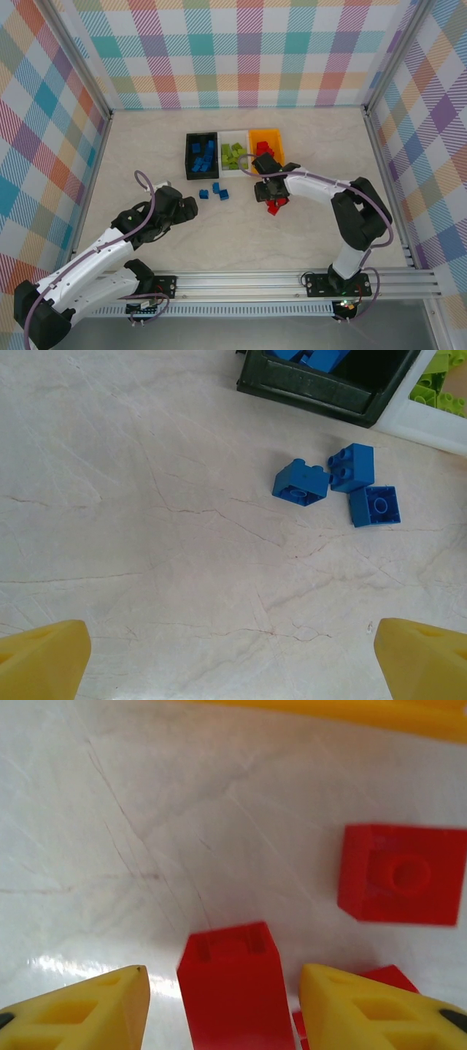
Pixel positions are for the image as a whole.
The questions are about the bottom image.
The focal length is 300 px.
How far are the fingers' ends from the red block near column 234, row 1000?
0.7 cm

